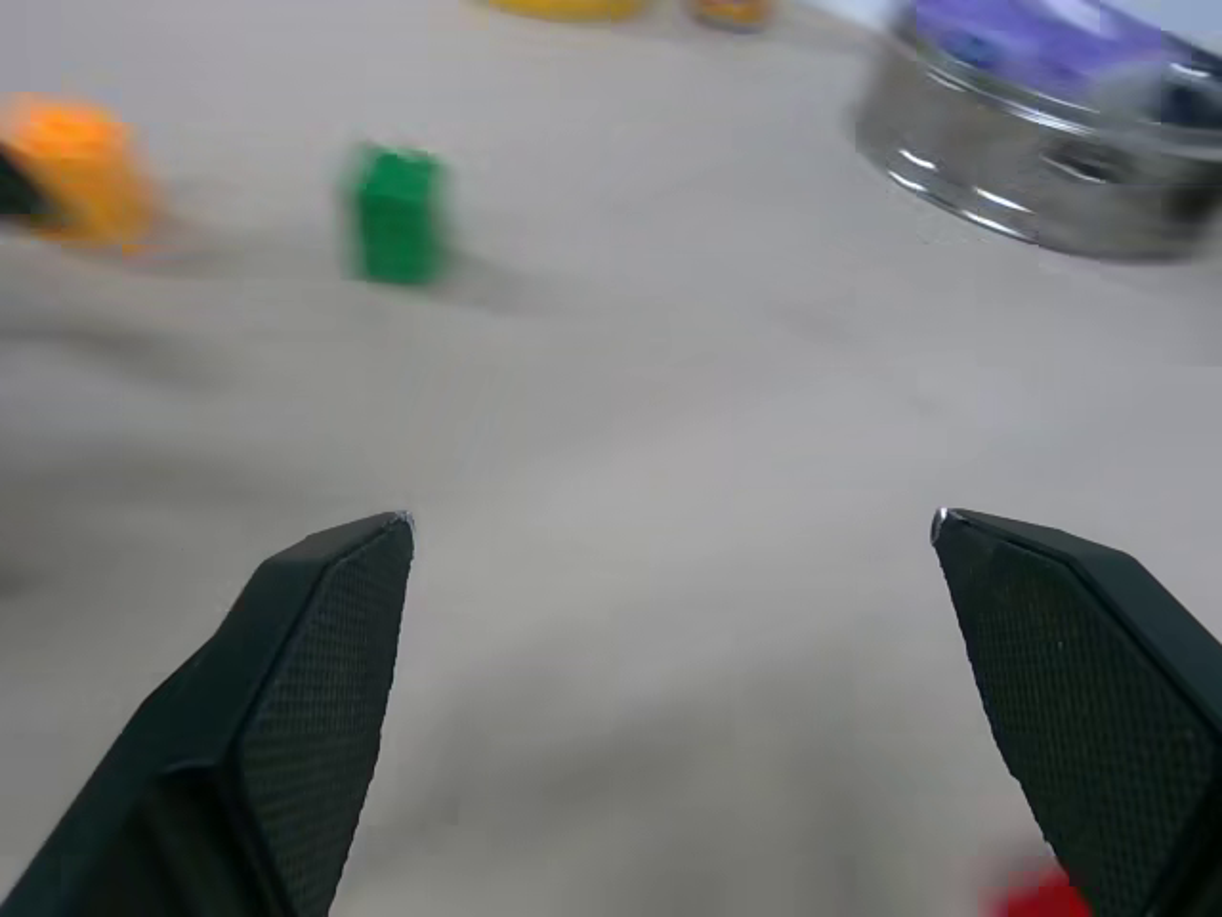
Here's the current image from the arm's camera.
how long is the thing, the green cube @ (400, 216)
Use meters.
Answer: 0.047 meters end to end.
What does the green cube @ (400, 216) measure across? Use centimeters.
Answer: My estimate is 3.0 centimeters.
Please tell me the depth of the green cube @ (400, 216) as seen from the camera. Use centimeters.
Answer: About 25.9 centimeters.
